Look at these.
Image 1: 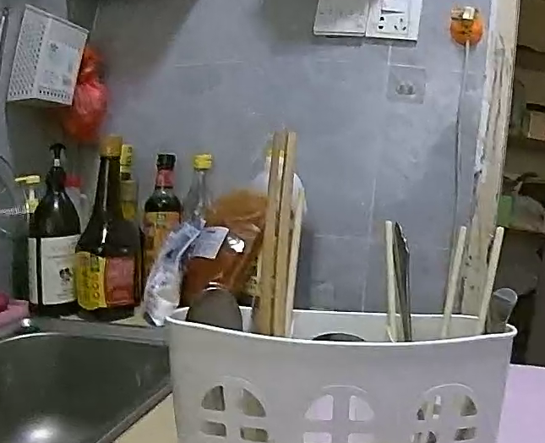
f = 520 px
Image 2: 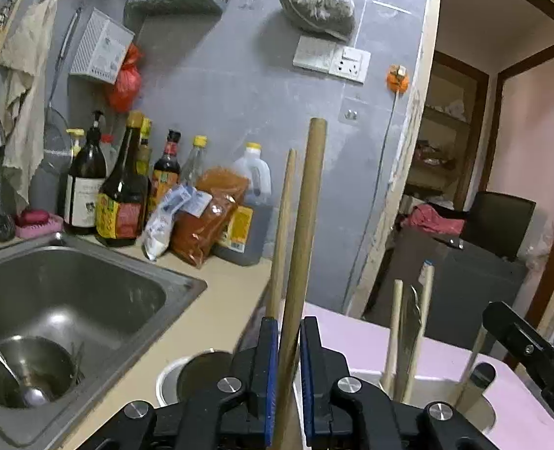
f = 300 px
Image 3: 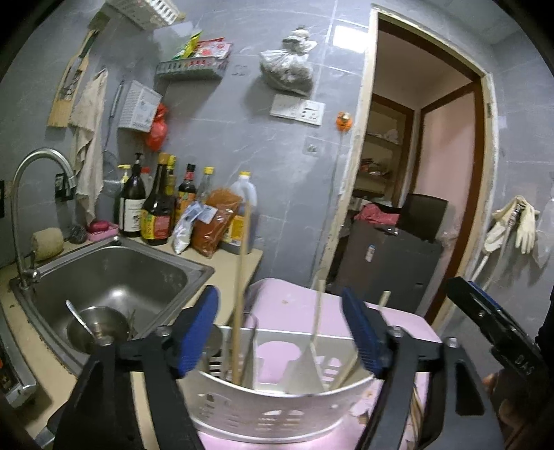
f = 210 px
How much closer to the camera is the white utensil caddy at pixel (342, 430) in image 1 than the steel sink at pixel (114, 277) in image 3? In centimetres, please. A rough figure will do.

24

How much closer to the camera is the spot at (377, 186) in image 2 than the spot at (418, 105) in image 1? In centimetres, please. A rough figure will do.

15

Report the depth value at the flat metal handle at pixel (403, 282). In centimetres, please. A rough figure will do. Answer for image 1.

31

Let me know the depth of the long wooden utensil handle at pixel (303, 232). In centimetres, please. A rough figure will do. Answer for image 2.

12

